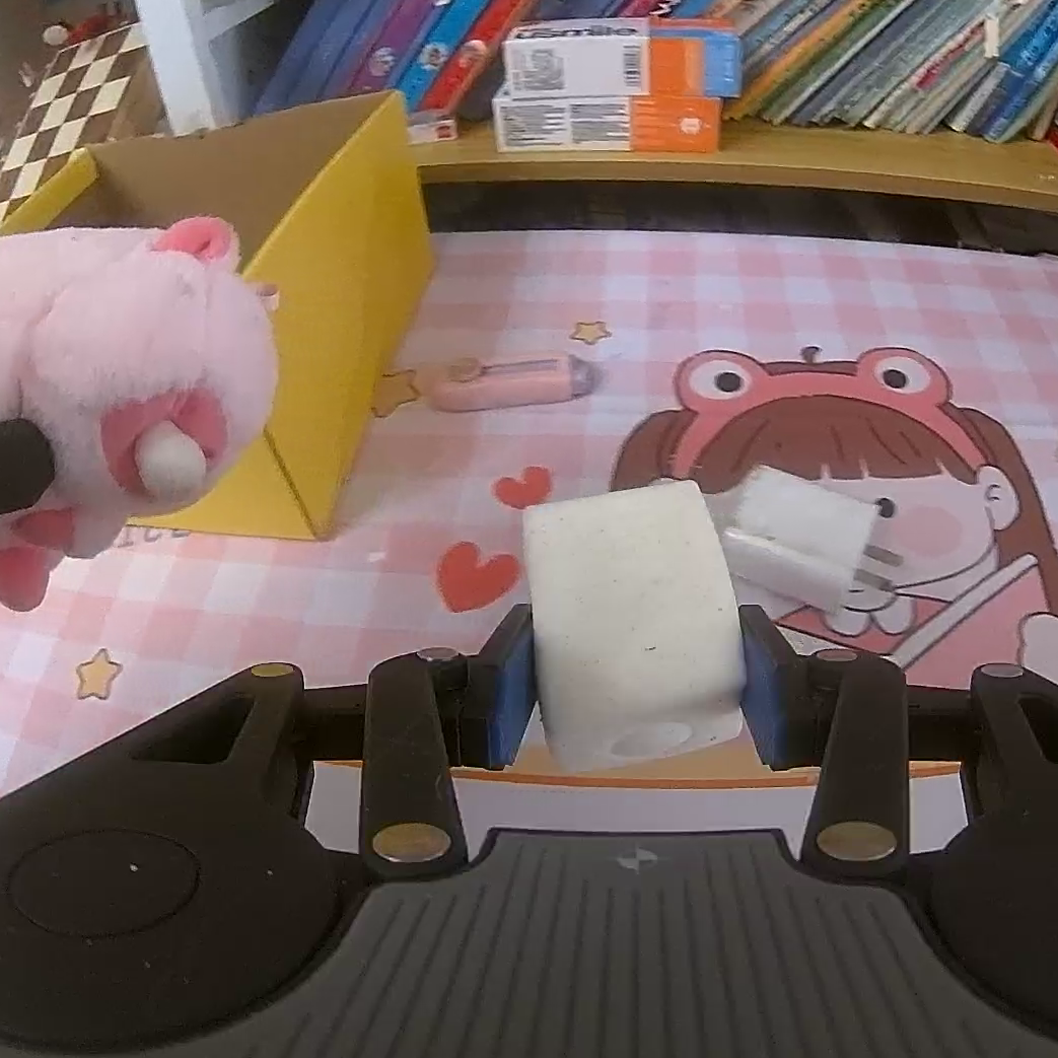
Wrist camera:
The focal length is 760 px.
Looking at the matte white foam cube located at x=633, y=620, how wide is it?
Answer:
3.6 cm
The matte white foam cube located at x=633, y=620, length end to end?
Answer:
5.1 cm
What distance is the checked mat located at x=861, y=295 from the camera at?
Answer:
42.3 cm
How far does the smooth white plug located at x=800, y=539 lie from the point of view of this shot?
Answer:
27.1 cm
